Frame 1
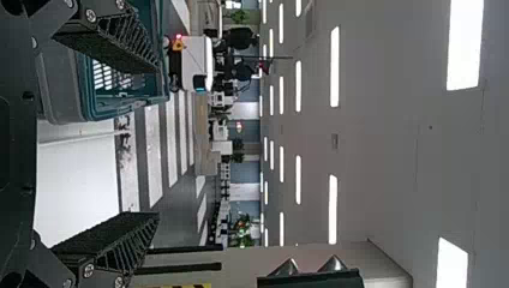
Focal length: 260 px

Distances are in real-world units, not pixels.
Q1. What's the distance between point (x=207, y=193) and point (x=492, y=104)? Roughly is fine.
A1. Approximately 28 ft.

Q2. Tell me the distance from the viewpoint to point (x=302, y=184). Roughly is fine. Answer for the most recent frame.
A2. Approximately 21 ft.

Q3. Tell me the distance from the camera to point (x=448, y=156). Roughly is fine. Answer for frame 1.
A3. Approximately 7 ft.

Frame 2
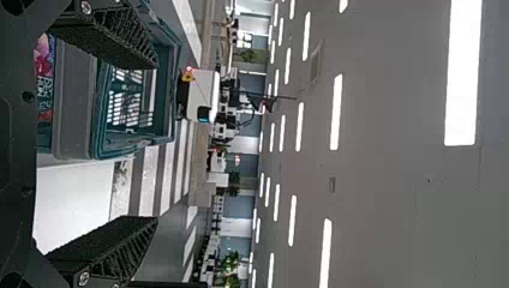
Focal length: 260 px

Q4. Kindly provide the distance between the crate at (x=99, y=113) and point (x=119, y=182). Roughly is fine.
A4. Approximately 8 ft.

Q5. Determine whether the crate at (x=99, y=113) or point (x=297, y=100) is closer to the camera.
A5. The crate at (x=99, y=113).

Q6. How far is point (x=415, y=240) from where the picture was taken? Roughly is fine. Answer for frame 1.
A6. Approximately 8 ft.

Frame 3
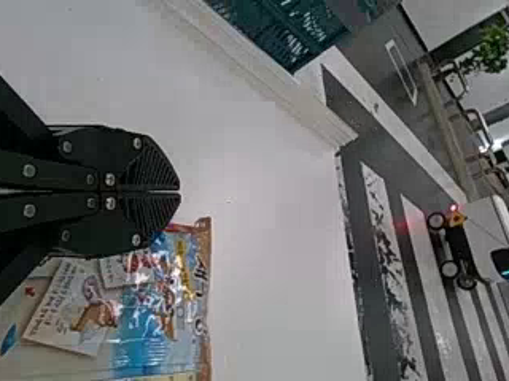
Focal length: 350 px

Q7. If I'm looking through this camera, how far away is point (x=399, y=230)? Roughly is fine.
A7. Approximately 9 ft.

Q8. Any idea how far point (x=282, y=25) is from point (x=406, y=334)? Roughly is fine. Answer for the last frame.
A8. Approximately 7 ft.

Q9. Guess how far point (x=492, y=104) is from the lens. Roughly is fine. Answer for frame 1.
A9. Approximately 5 ft.

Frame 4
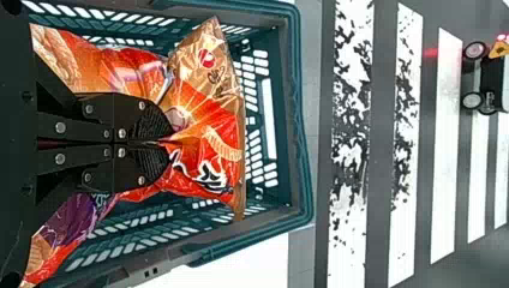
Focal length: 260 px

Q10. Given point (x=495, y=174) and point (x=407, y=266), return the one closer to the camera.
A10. Point (x=407, y=266).

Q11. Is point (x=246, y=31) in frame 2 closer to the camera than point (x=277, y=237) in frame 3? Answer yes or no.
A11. No.

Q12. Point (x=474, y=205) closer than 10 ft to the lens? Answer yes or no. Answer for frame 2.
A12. Yes.

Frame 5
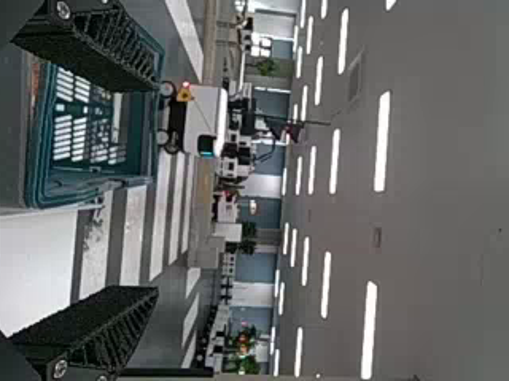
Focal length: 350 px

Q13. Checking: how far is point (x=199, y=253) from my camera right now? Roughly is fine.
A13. Approximately 22 ft.

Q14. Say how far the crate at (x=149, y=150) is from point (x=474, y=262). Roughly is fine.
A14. Approximately 8 ft.

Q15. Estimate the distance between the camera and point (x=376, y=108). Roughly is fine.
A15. Approximately 15 ft.

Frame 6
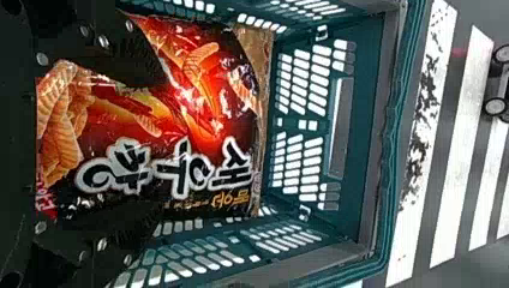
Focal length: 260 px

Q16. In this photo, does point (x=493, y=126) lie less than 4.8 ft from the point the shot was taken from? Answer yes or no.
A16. No.

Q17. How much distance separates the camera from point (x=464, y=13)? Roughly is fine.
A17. Approximately 7 ft.

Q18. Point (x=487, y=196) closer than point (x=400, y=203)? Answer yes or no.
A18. No.

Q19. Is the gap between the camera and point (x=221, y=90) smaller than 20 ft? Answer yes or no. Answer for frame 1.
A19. No.

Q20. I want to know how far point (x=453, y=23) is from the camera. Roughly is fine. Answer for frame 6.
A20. Approximately 7 ft.

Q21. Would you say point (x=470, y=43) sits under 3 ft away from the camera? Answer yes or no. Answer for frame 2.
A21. No.

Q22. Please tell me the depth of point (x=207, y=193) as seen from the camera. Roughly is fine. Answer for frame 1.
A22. Approximately 30 ft.

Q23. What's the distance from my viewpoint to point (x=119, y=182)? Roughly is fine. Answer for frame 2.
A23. Approximately 8 ft.

